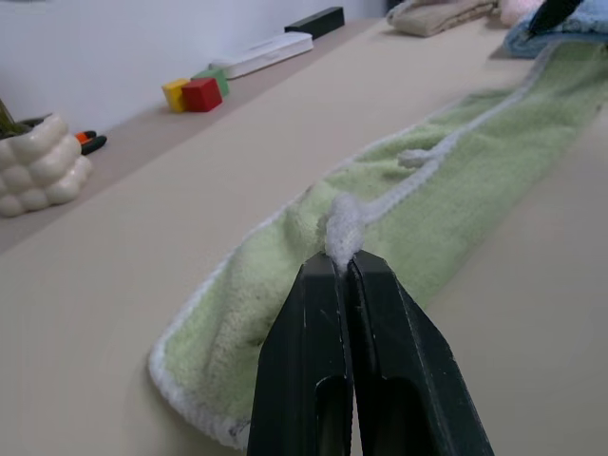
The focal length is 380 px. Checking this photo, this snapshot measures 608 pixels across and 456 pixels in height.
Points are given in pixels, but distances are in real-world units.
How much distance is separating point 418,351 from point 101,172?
491 mm

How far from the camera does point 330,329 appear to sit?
65mm

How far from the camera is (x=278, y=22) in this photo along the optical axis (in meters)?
0.846

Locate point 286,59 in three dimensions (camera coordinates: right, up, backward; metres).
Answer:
(-0.032, 0.329, -0.714)

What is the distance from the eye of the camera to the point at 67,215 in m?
0.387

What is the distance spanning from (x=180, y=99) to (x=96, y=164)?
166mm

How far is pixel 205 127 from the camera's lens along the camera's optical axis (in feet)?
1.674

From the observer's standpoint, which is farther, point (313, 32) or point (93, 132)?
point (313, 32)

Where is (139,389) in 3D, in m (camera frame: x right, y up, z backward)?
(-0.083, -0.080, -0.188)

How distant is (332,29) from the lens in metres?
0.843

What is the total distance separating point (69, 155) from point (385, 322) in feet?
1.535

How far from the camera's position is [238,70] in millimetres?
671

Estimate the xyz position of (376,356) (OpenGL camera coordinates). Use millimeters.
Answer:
(12, -21, -61)

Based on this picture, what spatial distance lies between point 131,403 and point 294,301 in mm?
156

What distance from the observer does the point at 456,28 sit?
2.163 feet

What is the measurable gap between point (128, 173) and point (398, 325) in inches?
17.45

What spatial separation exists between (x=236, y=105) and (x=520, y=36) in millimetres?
390

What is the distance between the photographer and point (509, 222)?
0.228 metres

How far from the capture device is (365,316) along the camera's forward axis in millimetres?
68
